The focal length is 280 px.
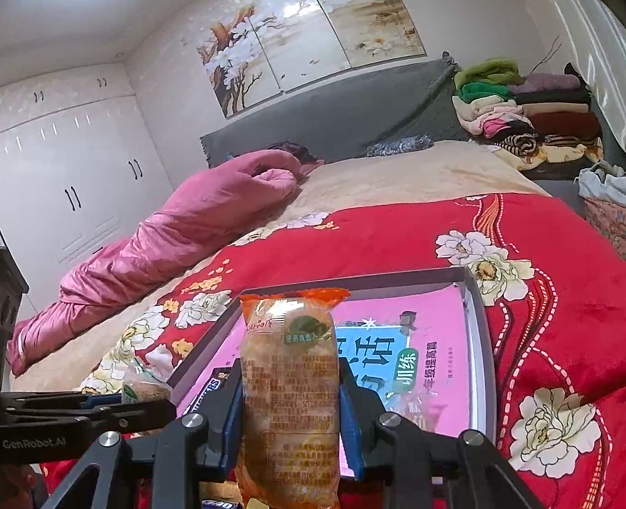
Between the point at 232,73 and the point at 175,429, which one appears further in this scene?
the point at 232,73

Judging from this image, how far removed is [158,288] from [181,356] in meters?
0.495

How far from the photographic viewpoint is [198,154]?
2548 millimetres

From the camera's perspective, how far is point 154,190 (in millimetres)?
2578

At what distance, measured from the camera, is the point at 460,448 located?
0.195 feet

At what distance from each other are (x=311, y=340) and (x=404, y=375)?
156mm

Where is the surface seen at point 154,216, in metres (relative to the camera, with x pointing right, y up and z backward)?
(-0.483, 0.131, -0.774)

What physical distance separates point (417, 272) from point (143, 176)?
2.979 metres

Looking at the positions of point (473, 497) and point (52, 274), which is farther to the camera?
point (52, 274)

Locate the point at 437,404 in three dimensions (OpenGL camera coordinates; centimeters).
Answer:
(9.6, -10.9, -17.7)

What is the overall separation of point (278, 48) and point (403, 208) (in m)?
2.207

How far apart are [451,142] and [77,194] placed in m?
2.928

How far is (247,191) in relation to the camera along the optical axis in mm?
879

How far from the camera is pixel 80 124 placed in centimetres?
183.6

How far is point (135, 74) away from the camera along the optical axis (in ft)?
7.624

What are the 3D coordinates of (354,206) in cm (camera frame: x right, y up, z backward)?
(11.1, 13.1, -75.4)

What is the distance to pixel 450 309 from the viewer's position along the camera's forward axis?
259 millimetres

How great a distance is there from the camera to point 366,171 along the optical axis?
1228 mm

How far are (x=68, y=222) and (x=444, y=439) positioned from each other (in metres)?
2.686

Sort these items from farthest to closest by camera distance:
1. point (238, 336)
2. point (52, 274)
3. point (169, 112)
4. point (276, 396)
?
1. point (169, 112)
2. point (52, 274)
3. point (238, 336)
4. point (276, 396)

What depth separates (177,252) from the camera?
0.755 meters

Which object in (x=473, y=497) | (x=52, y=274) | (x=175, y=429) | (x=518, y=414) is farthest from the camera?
(x=52, y=274)

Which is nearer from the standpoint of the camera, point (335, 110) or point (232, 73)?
point (335, 110)
